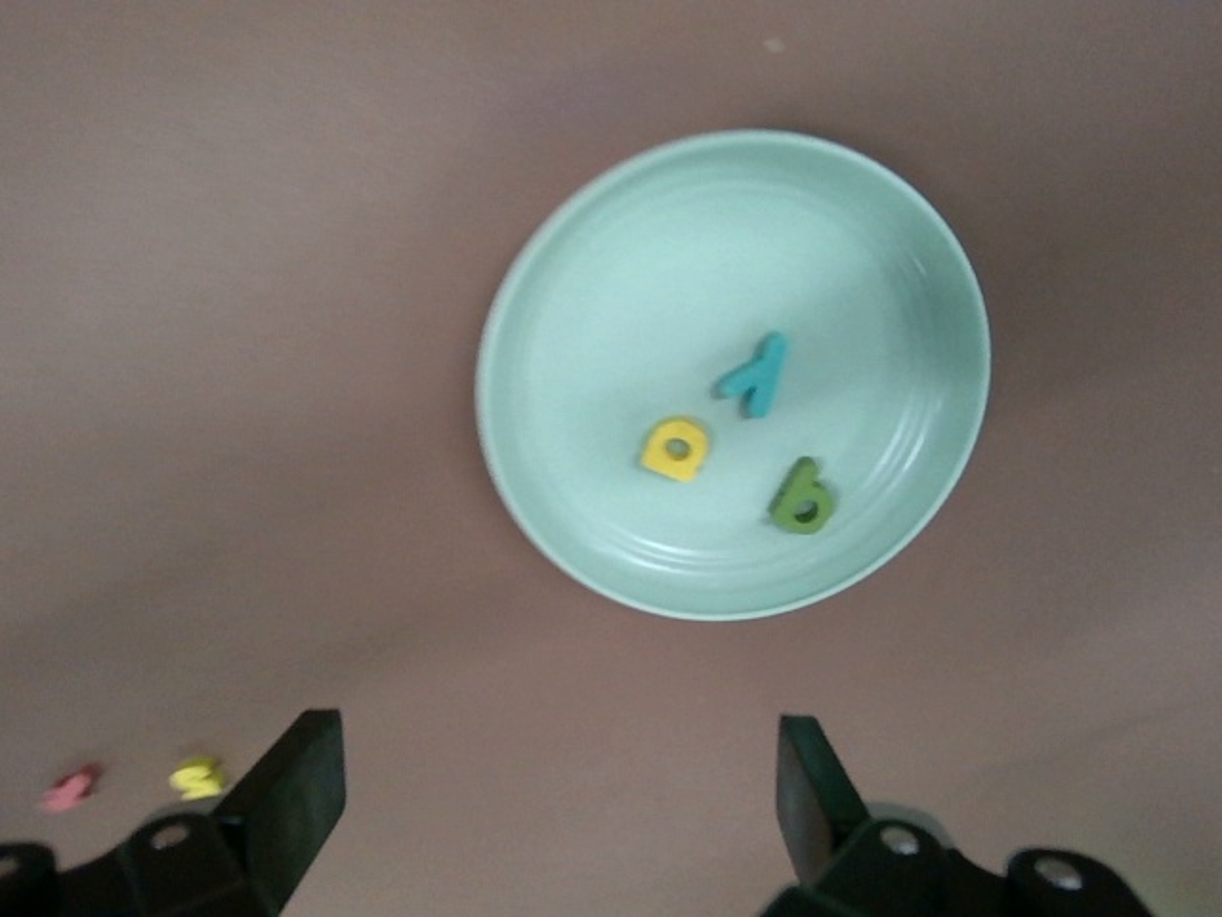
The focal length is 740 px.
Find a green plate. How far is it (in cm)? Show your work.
Pixel: (718, 239)
Endpoints: (478, 376), (988, 376)
Size in the image = 988 − 478 = 510 px
Real size ≈ 19.8 cm
Distance from the camera = focal length × real size ÷ size in the image = 740 × 19.8 ÷ 510 = 28.7 cm
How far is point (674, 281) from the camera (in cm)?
28.8
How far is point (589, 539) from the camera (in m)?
0.33
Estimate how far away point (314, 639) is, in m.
0.36
